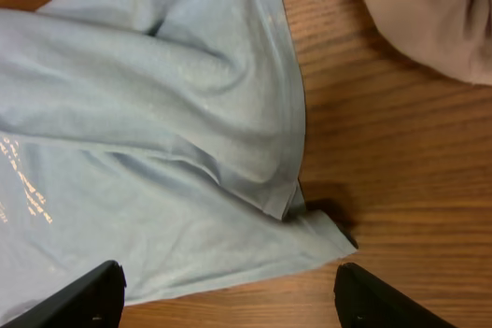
For the fingers to point right at the beige garment @ (x=465, y=36), the wrist-cam view says move up.
In the pointing direction, the distance still to close between the jaws and the beige garment @ (x=465, y=36) is 76 mm.
The T-shirt @ (x=118, y=104) sits 184 mm from the gripper's fingertips.
